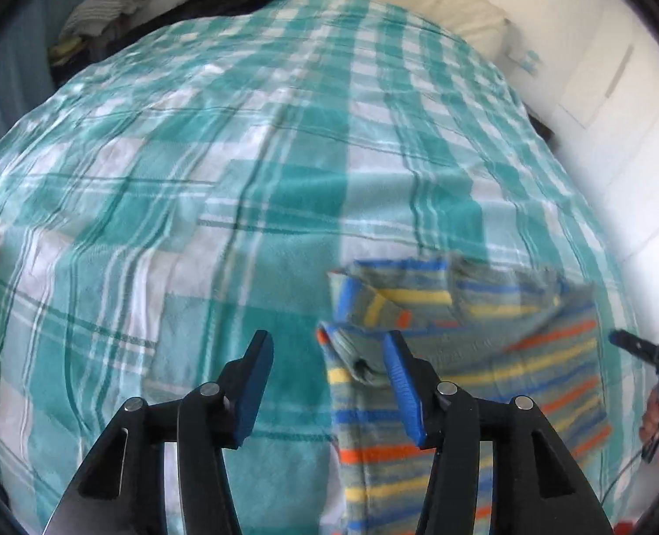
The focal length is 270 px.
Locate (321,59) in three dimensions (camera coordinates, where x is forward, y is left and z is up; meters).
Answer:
(0.564, 0.021, 0.554)

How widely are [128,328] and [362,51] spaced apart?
0.936 metres

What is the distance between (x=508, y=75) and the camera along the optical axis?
105.7cm

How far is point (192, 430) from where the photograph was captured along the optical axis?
54 millimetres

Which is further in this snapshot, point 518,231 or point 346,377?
point 518,231

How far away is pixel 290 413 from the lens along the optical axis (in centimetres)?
15.5

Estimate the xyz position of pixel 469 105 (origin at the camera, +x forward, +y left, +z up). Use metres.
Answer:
(0.601, -0.406, 0.470)

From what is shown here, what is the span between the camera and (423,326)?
8.01 inches

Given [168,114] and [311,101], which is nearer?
[168,114]

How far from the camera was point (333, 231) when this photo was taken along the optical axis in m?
0.233

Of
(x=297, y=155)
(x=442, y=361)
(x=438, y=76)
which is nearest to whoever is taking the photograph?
(x=442, y=361)

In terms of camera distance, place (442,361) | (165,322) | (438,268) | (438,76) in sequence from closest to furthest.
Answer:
(165,322)
(442,361)
(438,268)
(438,76)

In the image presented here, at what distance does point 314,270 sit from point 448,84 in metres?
0.828

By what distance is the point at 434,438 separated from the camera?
61 millimetres

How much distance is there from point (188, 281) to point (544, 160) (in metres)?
0.834

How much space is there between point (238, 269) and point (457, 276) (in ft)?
0.627

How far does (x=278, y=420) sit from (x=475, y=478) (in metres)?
0.138

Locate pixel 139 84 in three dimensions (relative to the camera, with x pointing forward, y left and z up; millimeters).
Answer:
(369, 410, 395)

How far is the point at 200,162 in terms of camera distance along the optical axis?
252mm

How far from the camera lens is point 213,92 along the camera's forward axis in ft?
1.149

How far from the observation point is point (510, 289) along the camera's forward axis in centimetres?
23.9

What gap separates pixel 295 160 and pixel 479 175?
26.9cm
